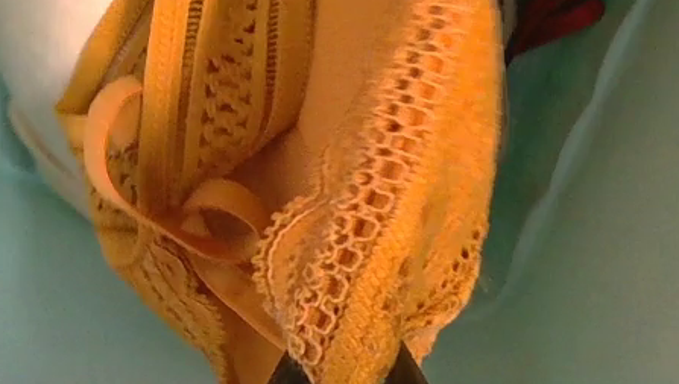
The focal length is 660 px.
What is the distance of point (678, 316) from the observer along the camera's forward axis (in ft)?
0.41

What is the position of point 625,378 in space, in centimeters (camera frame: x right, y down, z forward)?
(5.7, 3.7, 13.5)

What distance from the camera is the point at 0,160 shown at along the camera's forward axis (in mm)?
213

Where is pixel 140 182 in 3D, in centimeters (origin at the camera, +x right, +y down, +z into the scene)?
(-4.3, -0.2, 14.1)

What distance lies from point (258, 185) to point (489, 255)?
0.349 ft

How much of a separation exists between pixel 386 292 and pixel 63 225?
15.6 cm

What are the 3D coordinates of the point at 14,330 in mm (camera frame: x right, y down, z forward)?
(-77, 32, 157)

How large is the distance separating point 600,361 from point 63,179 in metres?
0.15

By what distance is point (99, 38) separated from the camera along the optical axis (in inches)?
5.94

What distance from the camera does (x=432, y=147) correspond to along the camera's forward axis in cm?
8.0

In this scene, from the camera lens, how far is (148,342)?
0.17 meters

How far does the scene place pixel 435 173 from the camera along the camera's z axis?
0.268 feet

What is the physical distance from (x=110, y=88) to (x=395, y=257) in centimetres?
9.2

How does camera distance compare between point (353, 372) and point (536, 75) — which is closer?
point (353, 372)

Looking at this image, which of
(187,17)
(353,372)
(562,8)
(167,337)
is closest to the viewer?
(353,372)

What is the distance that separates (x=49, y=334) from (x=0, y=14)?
81 mm

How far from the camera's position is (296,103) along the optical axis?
0.430ft

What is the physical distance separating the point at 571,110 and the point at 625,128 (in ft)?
0.09

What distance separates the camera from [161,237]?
14.2cm

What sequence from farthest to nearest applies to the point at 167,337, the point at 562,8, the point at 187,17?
the point at 562,8 → the point at 167,337 → the point at 187,17

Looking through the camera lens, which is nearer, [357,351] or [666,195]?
[357,351]

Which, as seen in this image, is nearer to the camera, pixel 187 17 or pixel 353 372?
pixel 353 372

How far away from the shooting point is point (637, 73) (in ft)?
0.59
